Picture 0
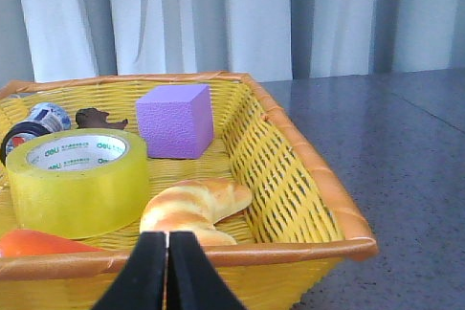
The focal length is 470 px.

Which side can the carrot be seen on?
Left.
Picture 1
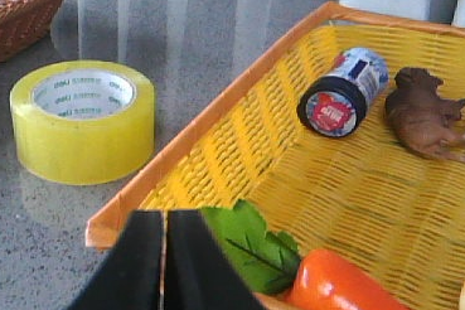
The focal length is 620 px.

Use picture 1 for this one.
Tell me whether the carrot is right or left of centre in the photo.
Right.
